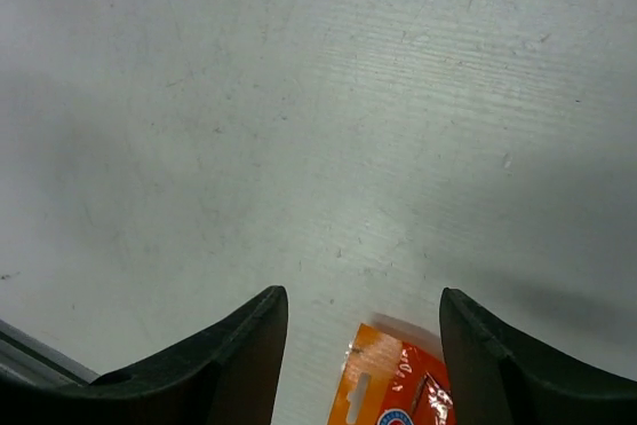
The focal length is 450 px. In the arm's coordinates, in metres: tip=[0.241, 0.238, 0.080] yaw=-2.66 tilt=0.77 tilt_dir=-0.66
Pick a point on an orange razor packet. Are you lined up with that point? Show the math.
Orange razor packet: at (392, 417)
Going straight down, the gripper lands at: (415, 246)
Offset right in the picture ≈ -0.004 m
Offset up in the picture ≈ -0.081 m
Picture right, in the arm's axes = (cos(yaw), sin(yaw)) = (cos(-2.66), sin(-2.66)) = (-0.886, -0.463)
Picture up, in the arm's axes = (-sin(yaw), cos(yaw)) = (0.463, -0.886)
Move = offset right * picture right + offset up * picture up = -0.004 * (-0.886, -0.463) + (-0.081) * (0.463, -0.886) = (-0.034, 0.074) m
Target = tip + move = (0.241, 0.238) + (-0.034, 0.074) = (0.207, 0.312) m
Distance to move = sqrt((-0.034)^2 + 0.074^2) = 0.081 m
Lined up (within 0.02 m)? 0.081 >= 0.02, so no
